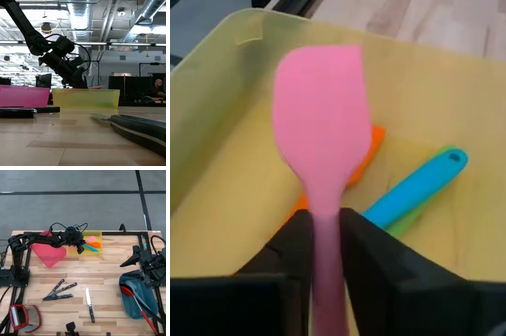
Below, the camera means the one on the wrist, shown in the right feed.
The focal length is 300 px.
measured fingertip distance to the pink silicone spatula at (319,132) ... 34 mm
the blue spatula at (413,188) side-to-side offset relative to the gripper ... 48 mm right
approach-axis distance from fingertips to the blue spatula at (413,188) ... 52 mm
